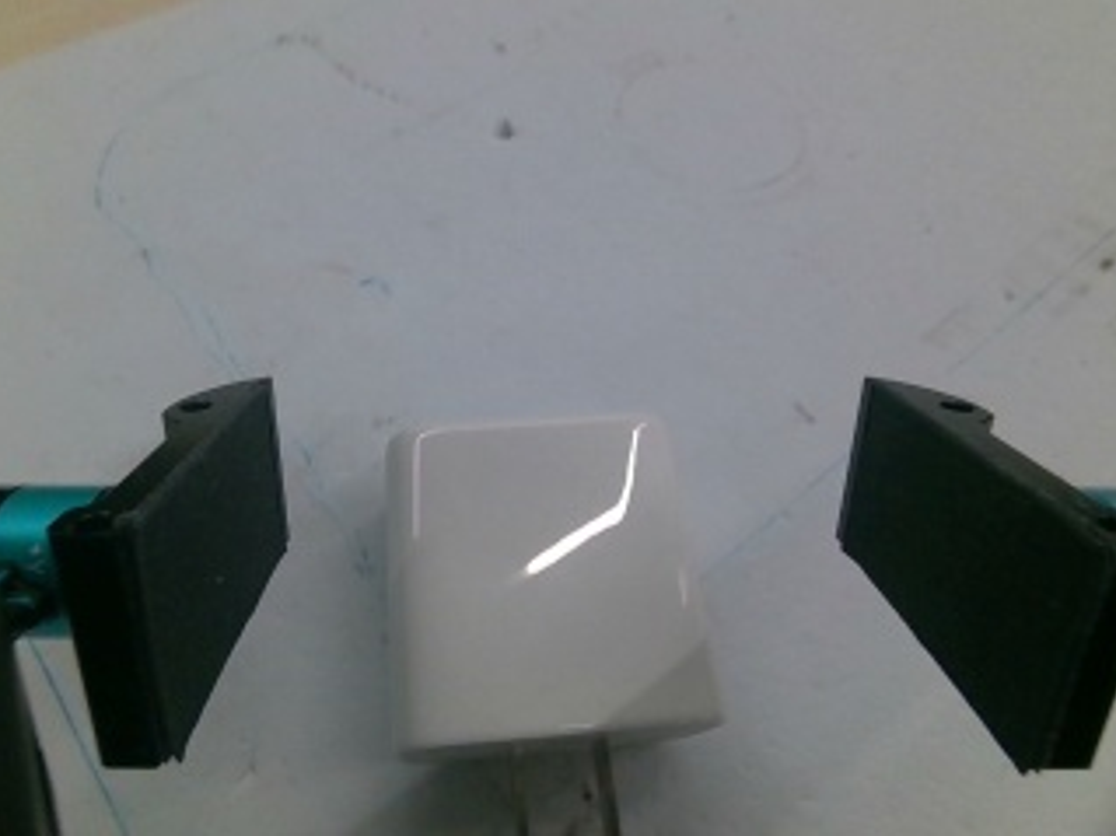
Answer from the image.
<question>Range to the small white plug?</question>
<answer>11.2 centimetres</answer>
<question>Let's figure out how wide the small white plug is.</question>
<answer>4.5 centimetres</answer>
